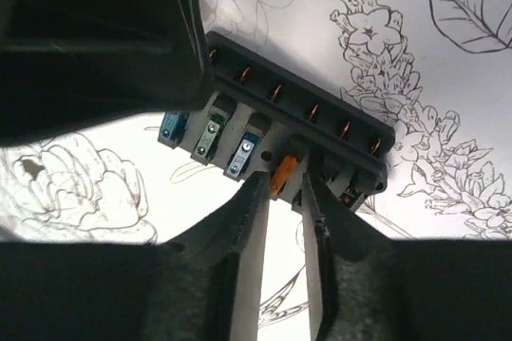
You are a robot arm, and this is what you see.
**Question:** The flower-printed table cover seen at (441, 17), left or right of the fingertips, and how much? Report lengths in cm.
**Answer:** 6.2 centimeters right

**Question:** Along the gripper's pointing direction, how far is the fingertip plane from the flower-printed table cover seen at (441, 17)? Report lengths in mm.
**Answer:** 42 millimeters

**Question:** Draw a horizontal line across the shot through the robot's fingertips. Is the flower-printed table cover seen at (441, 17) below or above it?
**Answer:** above

